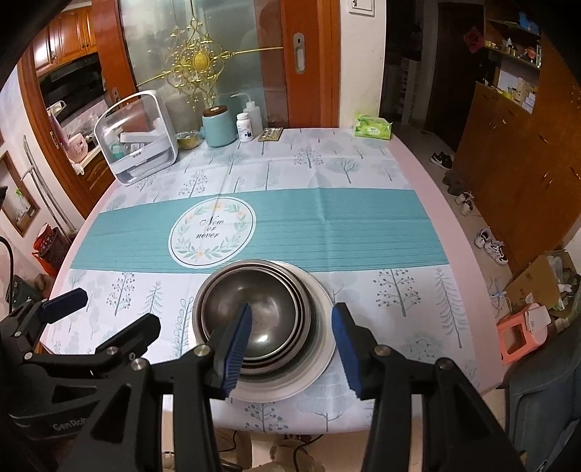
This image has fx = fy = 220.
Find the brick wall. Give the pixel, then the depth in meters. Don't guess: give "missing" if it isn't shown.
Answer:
missing
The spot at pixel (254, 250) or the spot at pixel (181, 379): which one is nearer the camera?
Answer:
the spot at pixel (181, 379)
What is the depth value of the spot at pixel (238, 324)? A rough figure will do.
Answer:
approx. 0.11 m
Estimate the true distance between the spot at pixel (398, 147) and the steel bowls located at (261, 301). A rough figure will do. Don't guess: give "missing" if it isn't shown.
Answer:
approx. 0.69 m
